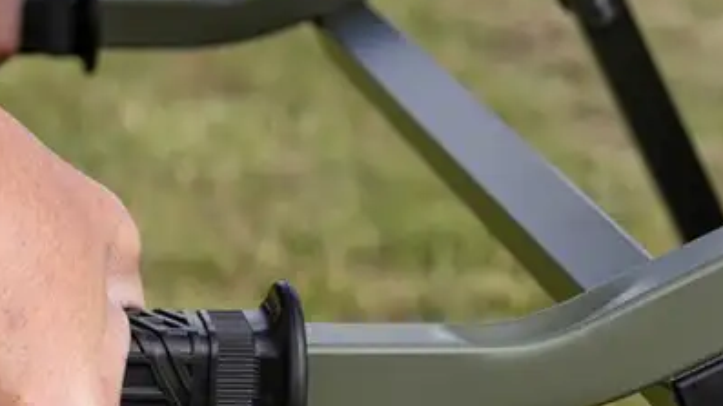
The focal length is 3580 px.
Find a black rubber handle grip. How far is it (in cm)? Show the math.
Location: (219, 381)
Endpoints: (121, 392), (308, 372)
Apparent size = √((308 - 121)² + (392 - 372)²) = 188 px
Real size ≈ 4.1 cm
Distance = focal length · real size / apparent size = 3580 · 4.1 / 188 = 78.1 cm
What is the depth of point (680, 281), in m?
0.799
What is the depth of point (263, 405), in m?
0.784
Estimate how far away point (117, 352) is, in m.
0.761
